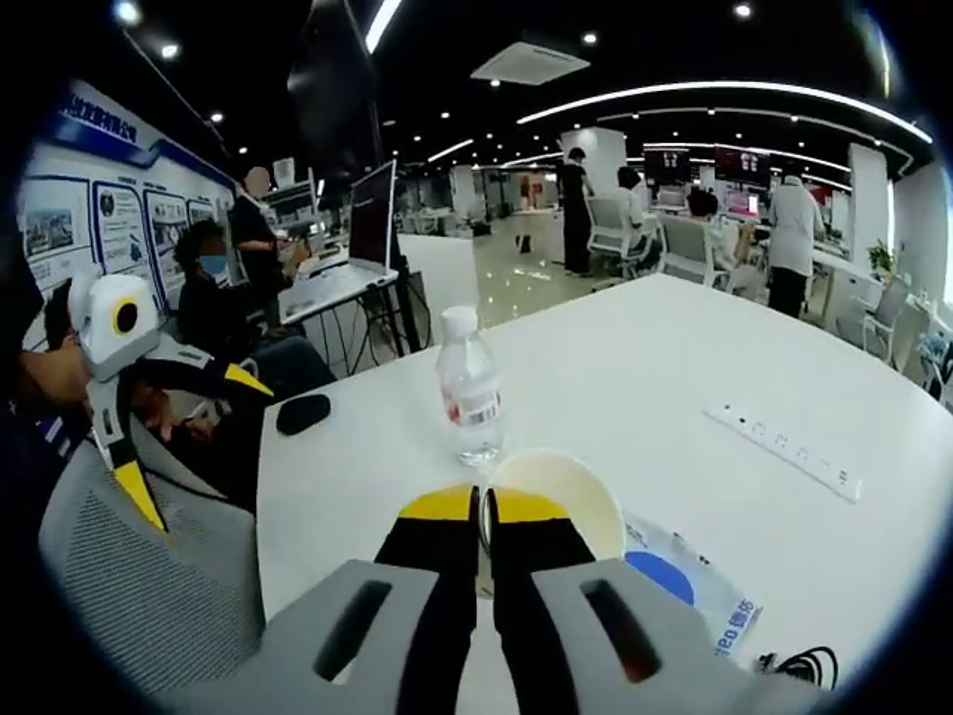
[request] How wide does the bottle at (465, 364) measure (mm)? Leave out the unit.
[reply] 56
